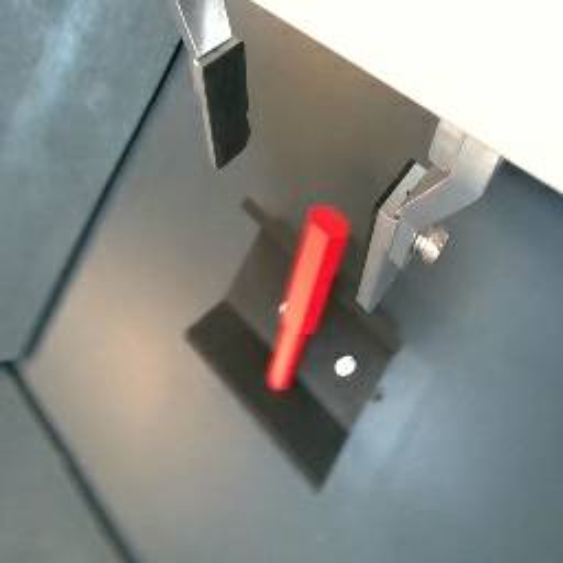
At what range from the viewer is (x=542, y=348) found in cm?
21.1

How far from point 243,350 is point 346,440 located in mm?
84

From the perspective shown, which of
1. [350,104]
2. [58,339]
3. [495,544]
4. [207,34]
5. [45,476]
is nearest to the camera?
[207,34]

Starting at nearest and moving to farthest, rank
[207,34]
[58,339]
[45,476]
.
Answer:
[207,34]
[45,476]
[58,339]

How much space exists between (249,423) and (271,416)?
0.045m

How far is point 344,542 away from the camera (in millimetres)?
233

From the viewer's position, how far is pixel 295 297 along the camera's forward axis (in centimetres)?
19.5

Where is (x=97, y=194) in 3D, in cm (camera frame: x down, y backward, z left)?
(-6.0, -31.4, 16.3)

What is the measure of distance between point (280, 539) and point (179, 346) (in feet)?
0.443

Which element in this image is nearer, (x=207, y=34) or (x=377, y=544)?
(x=207, y=34)

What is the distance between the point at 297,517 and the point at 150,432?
5.13 inches

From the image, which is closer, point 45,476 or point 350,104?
point 350,104

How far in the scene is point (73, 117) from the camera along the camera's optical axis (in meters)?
0.294

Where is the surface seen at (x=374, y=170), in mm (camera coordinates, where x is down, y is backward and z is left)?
(-61, -252, -73)

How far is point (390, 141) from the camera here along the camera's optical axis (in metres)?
0.251

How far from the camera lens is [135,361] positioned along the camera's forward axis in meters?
0.294

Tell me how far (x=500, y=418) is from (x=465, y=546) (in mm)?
64

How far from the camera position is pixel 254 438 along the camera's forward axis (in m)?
0.258

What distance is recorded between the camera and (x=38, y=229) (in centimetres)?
30.5

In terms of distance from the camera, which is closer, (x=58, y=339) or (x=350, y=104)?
(x=350, y=104)

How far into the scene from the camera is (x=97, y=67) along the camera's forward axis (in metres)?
0.291

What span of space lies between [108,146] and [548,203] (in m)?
0.341

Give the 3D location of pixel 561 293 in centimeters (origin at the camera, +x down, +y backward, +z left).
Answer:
(0.6, -21.1, -17.8)
